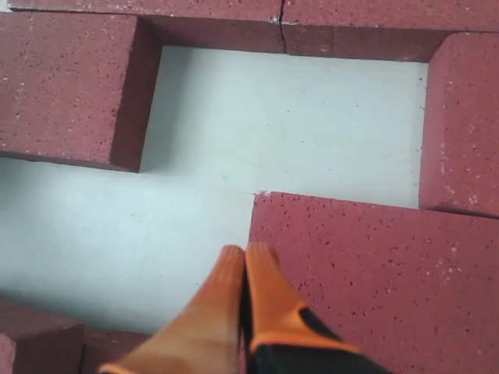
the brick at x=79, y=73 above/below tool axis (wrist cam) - up by 38 millimetres
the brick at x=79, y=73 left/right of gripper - left
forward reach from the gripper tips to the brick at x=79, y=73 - 211 millimetres
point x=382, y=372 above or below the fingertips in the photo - below
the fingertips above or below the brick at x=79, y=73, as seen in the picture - below
